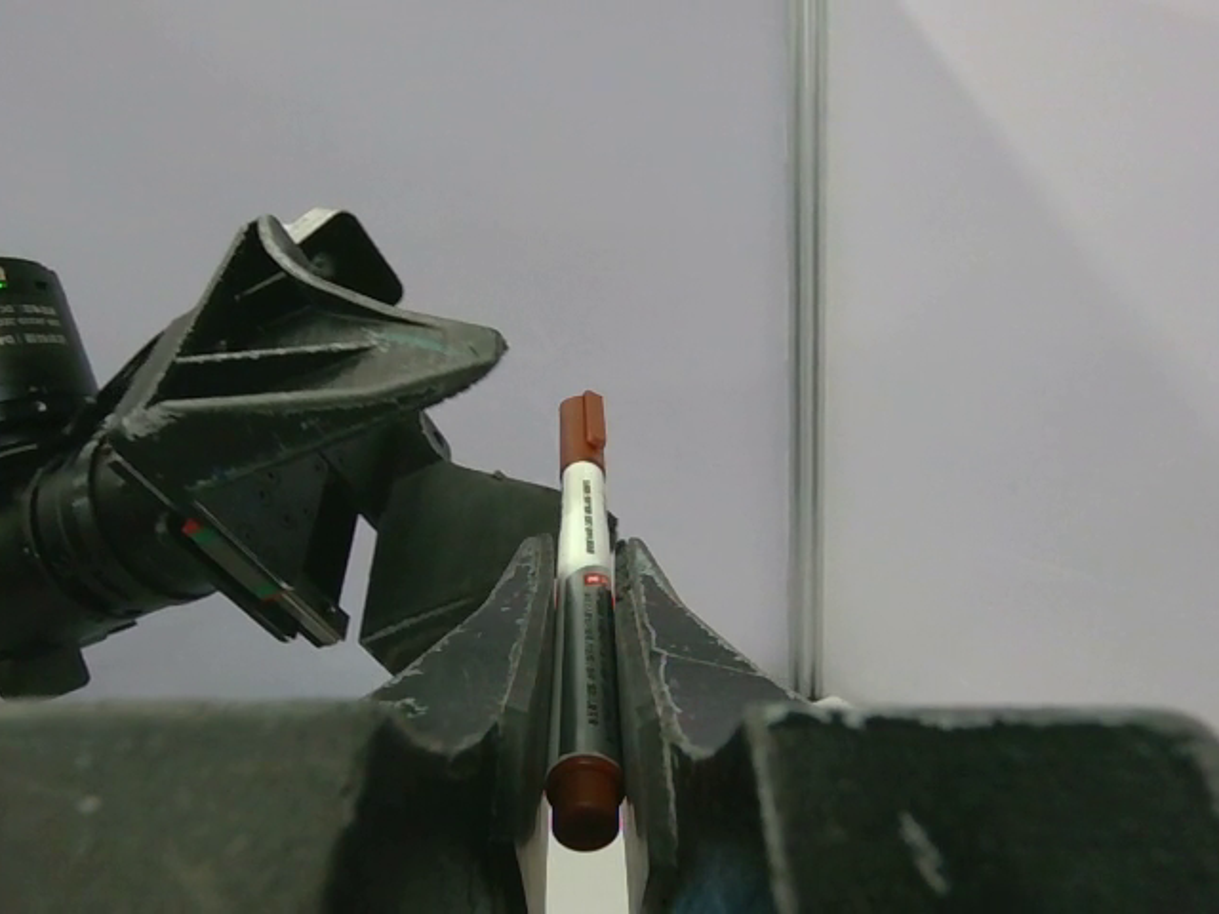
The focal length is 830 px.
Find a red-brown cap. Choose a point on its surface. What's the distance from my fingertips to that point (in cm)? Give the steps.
Where the fingertips would meet: pixel (587, 552), depth ≈ 15.0 cm
Red-brown cap: pixel (585, 775), depth ≈ 10.1 cm
Forward = object depth - fingertip depth = 10.1 - 15.0 = -4.9 cm
Right of the fingertips ≈ 0.0 cm
Down from the fingertips ≈ 2.2 cm
Total distance = √(forward² + right² + down²) = √((-4.9)² + 0.0² + 2.2²) = 5.4 cm
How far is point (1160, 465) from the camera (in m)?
0.66
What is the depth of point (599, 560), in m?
0.15
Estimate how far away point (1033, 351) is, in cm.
73.3
